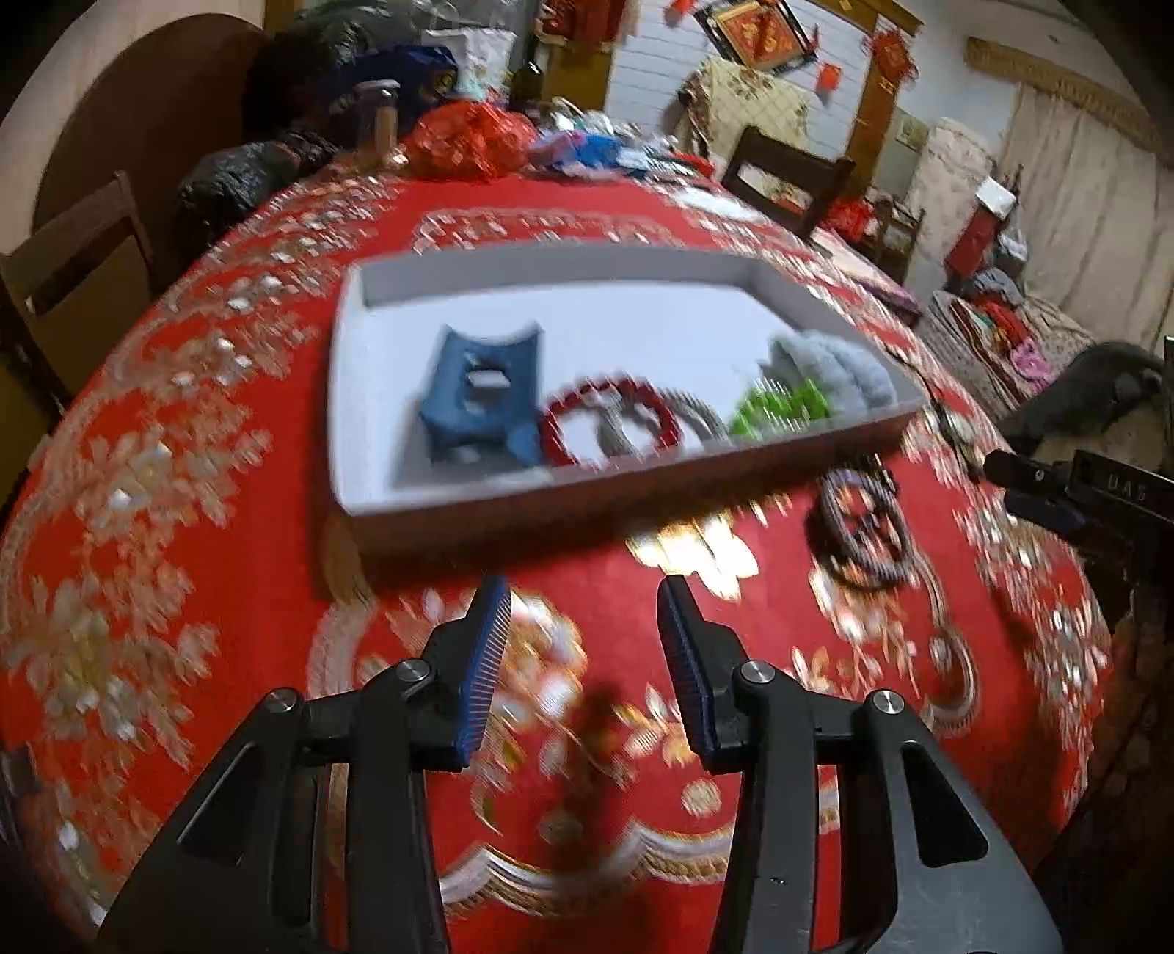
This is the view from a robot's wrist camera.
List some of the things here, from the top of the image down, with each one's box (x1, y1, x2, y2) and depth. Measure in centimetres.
red plastic bag: [404, 101, 537, 180]; 52.7 cm
dark wooden chair: [721, 126, 855, 241]; 59.3 cm
red plastic bag: [823, 197, 873, 242]; 237.9 cm
dark wooden chair: [865, 199, 925, 285]; 235.6 cm
white box: [328, 243, 925, 553]; 30.5 cm
light blue fuzzy cloth: [764, 327, 897, 416]; 21.9 cm
blue plastic stand: [420, 328, 545, 466]; 17.0 cm
red bead bracelet: [539, 376, 682, 466]; 20.7 cm
green plastic hair clip: [729, 379, 830, 439]; 22.4 cm
gray hair tie: [597, 390, 728, 458]; 22.3 cm

